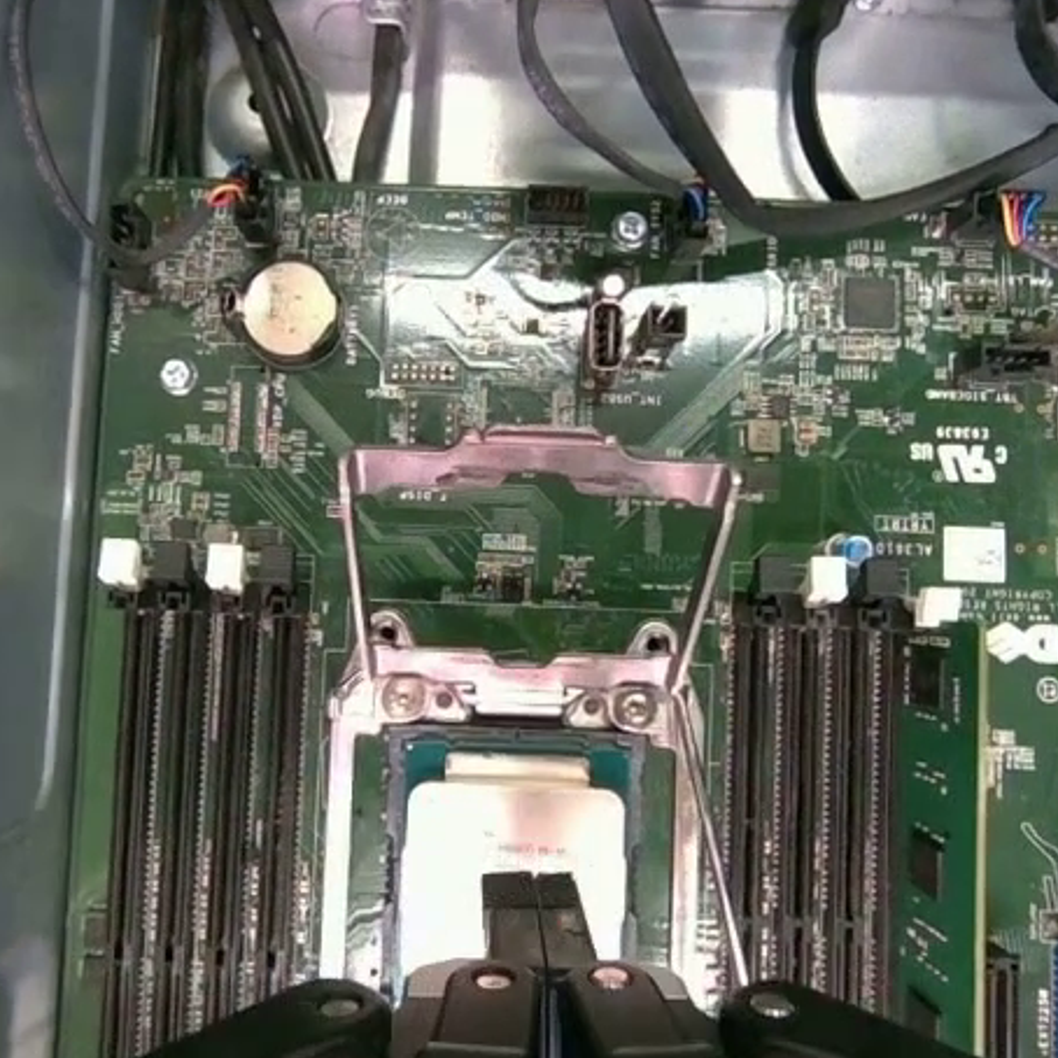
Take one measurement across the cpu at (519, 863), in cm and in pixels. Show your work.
True size ~ 4.4 cm
Edge pixels: (399, 863), (625, 863)
Apparent size = 625 - 399 = 226 px
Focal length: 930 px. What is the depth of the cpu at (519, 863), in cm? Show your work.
Depth = focal length * true size / apparent size = 930 * 4.4 / 226 = 18.1 cm
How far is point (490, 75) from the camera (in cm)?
21.4
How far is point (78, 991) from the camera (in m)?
0.184
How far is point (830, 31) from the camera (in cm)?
21.0
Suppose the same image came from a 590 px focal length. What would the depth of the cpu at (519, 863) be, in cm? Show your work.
Depth = focal length * true size / apparent size = 590 * 4.4 / 226 = 11.5 cm
